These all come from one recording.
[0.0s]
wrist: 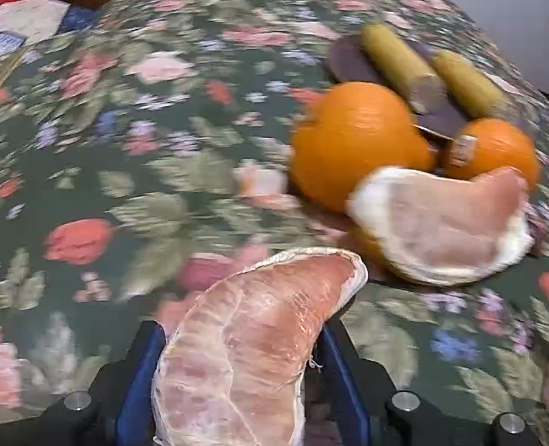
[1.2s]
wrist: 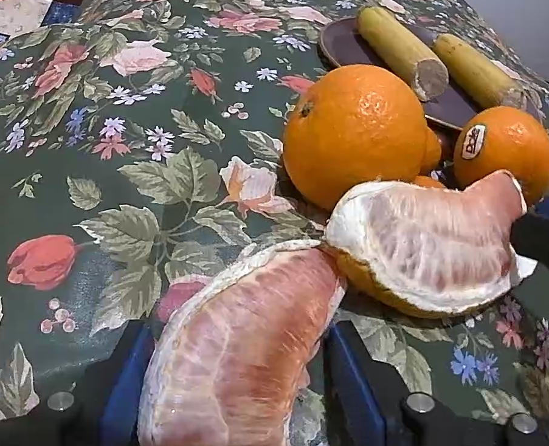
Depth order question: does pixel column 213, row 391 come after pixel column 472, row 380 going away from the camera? no
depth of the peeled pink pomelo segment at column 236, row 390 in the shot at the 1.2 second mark Depth: 90 mm.
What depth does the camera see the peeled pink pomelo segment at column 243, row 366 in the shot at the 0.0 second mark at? 95 mm, roughly.
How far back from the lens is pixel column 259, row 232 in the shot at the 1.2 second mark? I'd say 146 mm.
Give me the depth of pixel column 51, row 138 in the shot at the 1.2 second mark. That's 173 mm.
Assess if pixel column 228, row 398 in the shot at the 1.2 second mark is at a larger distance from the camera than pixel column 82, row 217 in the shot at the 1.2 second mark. no
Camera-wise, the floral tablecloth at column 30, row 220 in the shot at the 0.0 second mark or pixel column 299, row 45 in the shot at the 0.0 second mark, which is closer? Should be the floral tablecloth at column 30, row 220 in the shot at the 0.0 second mark.
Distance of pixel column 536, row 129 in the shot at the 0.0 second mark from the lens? The depth is 322 mm.
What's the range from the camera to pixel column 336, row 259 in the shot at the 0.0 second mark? Roughly 138 mm from the viewpoint.
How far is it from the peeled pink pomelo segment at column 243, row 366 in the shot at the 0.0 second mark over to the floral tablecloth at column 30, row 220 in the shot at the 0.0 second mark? My estimate is 128 mm.
